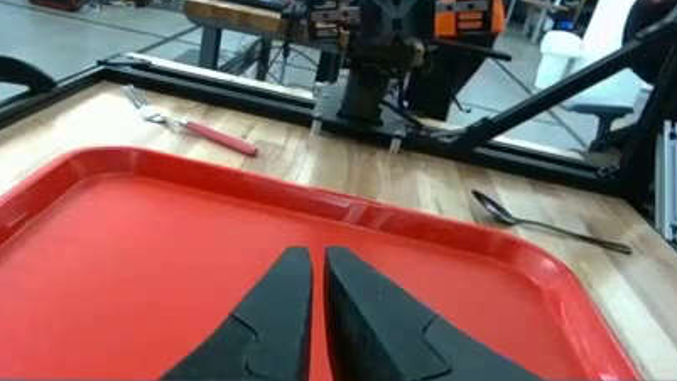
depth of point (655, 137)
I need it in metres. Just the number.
0.731
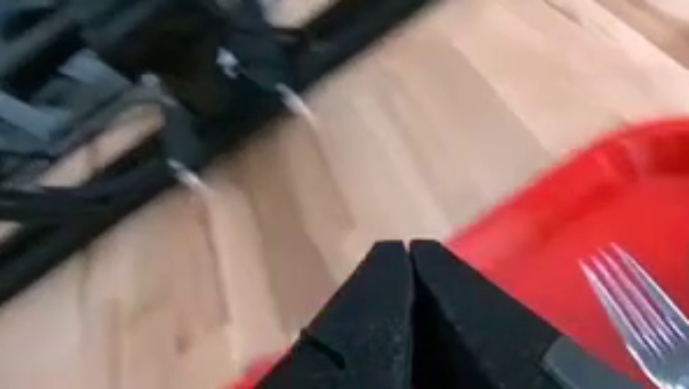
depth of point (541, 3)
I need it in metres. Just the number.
0.530
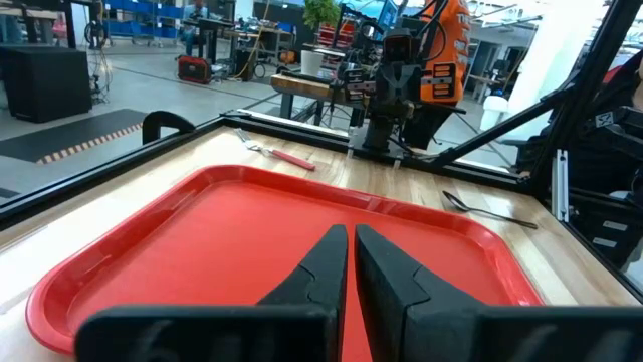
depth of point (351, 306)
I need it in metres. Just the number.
0.319
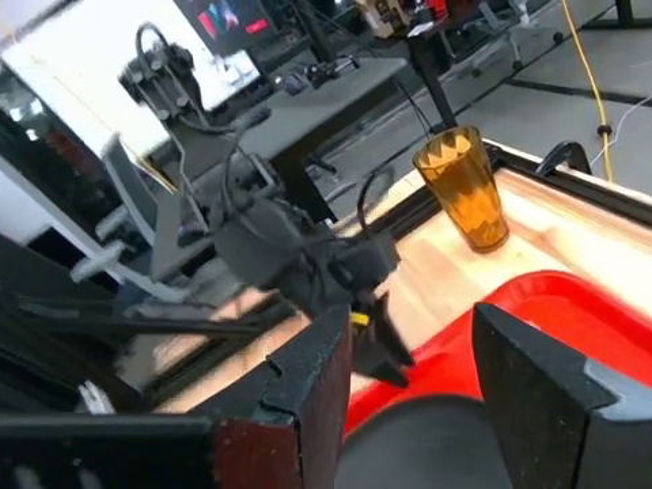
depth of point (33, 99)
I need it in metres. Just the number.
3.090
